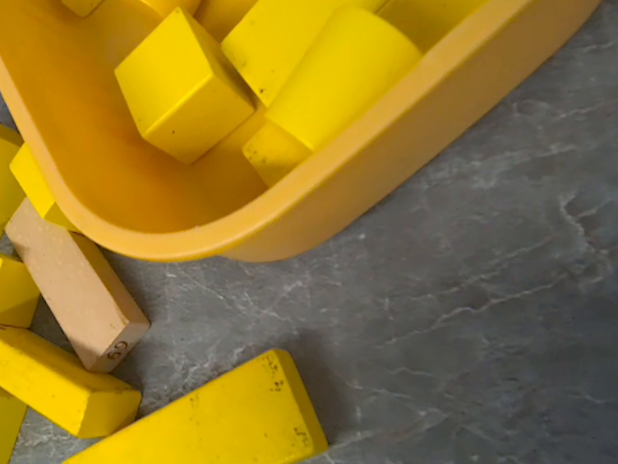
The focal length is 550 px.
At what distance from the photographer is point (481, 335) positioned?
16.4 cm

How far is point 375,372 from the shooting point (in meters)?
0.17

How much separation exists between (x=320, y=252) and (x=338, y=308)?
0.02 m

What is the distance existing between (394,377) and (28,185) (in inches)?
5.47

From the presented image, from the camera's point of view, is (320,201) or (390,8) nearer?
(320,201)

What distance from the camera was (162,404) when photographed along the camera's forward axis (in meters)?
0.19

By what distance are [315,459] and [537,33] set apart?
0.12 metres

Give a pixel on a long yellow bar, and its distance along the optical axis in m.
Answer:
(194, 446), 0.163 m

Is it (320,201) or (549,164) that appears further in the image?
(549,164)

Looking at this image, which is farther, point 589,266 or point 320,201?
point 589,266

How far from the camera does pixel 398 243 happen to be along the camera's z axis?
0.17 metres

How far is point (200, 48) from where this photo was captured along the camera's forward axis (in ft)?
0.56

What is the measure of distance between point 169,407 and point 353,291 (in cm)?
6.6

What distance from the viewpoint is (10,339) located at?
18.3 centimetres

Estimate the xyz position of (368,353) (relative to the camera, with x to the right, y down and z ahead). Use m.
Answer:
(0.016, 0.033, 0.170)

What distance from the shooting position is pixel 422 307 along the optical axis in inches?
6.67

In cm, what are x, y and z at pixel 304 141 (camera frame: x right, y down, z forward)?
(-0.2, -2.0, 13.7)

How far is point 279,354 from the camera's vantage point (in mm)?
165
